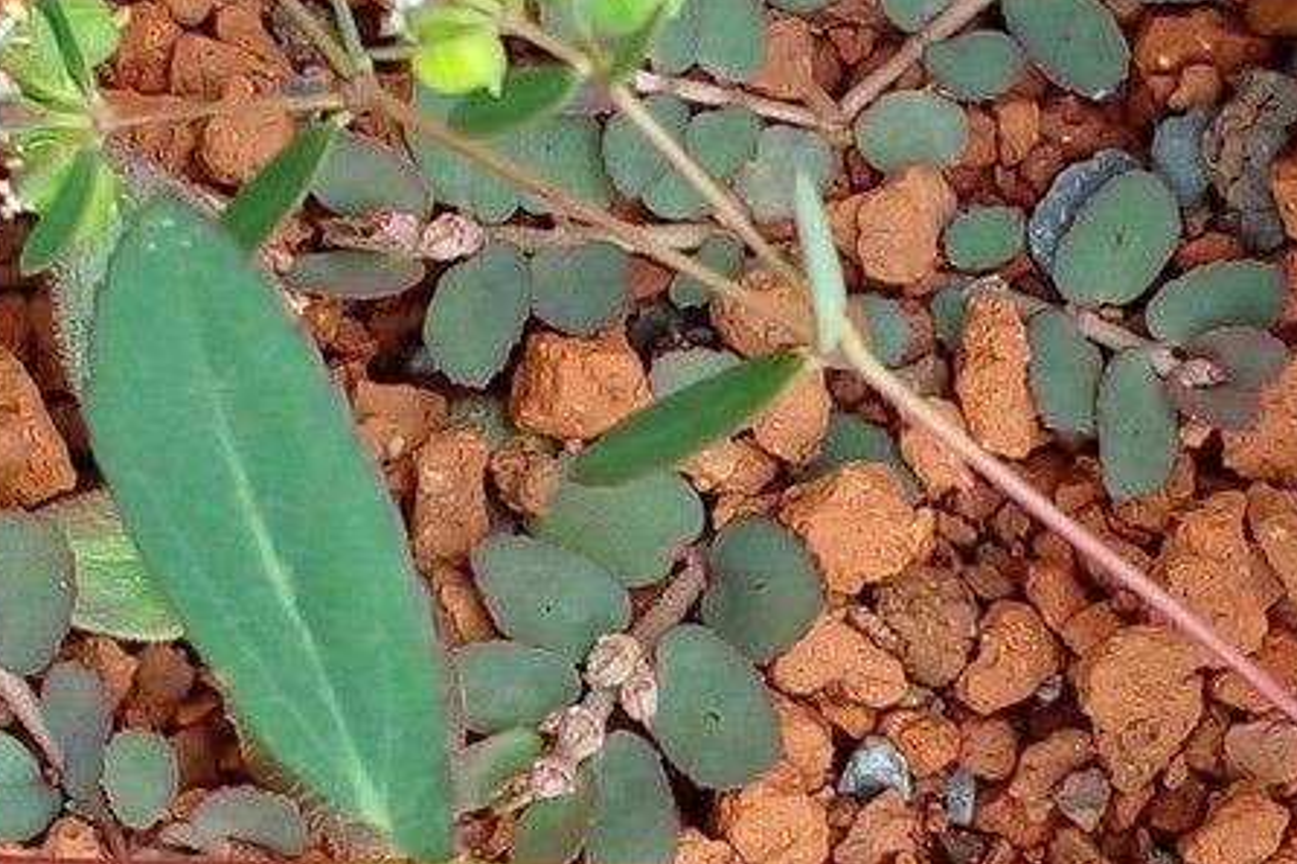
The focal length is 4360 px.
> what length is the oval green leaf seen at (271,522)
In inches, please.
0.5 in
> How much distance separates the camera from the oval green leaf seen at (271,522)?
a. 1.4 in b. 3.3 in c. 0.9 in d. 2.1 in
b
